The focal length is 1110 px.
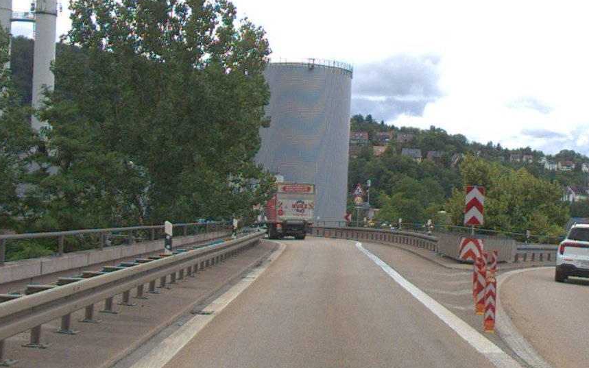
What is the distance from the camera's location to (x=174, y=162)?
44.5m

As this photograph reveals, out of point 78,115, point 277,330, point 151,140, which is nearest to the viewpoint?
point 277,330

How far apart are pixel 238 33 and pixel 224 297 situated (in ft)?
98.5

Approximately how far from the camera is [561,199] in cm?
6323

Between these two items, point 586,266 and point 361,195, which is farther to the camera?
point 361,195

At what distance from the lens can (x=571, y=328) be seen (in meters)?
16.1

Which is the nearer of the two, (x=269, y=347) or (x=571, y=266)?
(x=269, y=347)

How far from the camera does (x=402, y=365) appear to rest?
11394mm

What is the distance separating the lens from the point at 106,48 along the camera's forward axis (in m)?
45.6

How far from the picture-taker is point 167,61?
147 feet

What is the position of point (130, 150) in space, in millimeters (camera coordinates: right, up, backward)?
(-6649, 1293, -45473)

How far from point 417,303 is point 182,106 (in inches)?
1065

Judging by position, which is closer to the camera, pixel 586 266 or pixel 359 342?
pixel 359 342

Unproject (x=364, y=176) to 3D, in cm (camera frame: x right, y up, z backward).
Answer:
(468, 48, -7395)

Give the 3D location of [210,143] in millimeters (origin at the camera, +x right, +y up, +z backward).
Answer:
(-3345, 1539, -44579)

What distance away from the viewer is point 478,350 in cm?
1273

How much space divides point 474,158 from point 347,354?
173ft

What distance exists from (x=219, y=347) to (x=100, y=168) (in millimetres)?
32317

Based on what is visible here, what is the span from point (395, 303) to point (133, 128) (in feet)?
89.6

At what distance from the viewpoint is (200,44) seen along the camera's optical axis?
45.3m

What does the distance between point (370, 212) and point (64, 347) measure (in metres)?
62.8

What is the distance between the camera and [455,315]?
57.5 feet

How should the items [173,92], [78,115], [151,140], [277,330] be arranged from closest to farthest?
[277,330]
[78,115]
[151,140]
[173,92]
